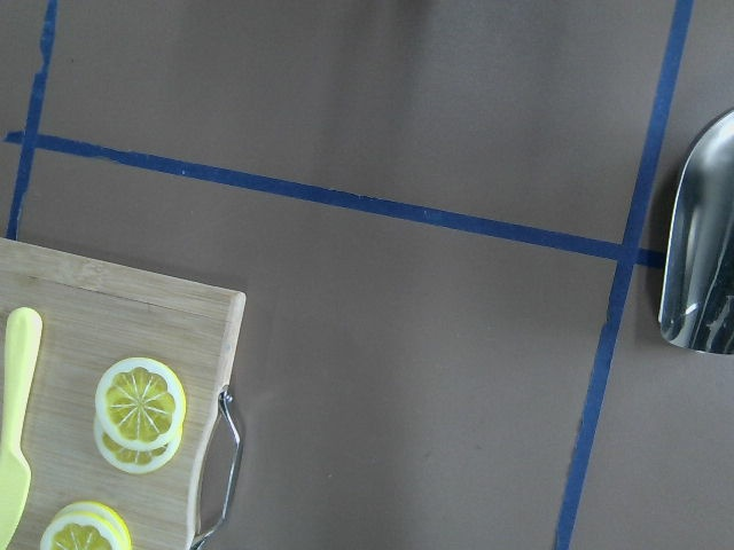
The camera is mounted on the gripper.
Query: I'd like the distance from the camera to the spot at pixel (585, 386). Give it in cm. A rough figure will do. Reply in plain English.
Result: The z-distance from the camera to the spot at pixel (585, 386) is 33 cm.
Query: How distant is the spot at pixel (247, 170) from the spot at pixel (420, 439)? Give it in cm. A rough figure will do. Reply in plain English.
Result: The spot at pixel (420, 439) and the spot at pixel (247, 170) sit about 21 cm from each other.
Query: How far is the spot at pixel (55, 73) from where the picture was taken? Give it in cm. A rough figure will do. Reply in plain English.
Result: Relative to the camera, the spot at pixel (55, 73) sits at a depth of 36 cm.
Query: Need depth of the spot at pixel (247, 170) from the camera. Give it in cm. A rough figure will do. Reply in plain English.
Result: The depth of the spot at pixel (247, 170) is 35 cm.
